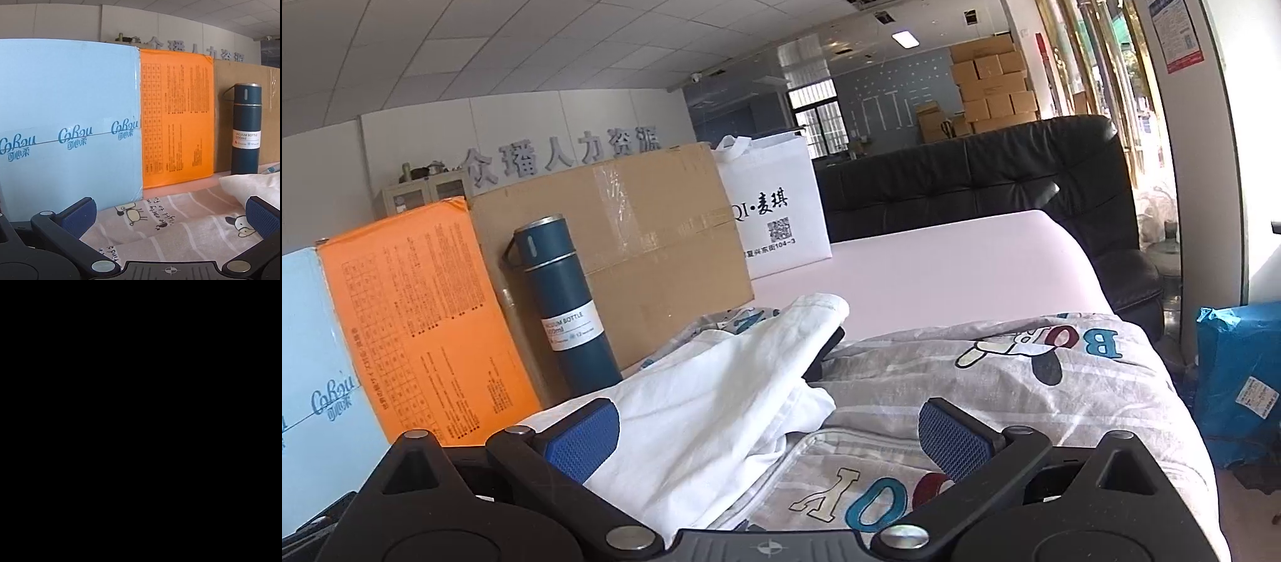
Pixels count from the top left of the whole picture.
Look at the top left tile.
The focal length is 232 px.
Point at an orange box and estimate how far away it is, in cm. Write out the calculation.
Pixel: (176, 122)
Opposite edges: (176, 51), (179, 182)
Span in pixels = √((179 - 176)² + (182 - 51)²) = 131 px
Physical span ≈ 28.2 cm
Distance from the camera = focal length × physical span / span in pixels = 232 × 28.2 / 131 = 49.9 cm
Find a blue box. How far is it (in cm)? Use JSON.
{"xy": [31, 128], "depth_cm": 25.5}
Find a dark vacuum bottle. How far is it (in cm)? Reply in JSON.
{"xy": [247, 128], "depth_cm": 48.3}
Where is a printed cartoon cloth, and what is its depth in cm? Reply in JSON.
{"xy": [190, 227], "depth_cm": 27.5}
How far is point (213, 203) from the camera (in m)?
0.406
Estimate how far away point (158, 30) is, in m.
4.150
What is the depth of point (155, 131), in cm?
46.2
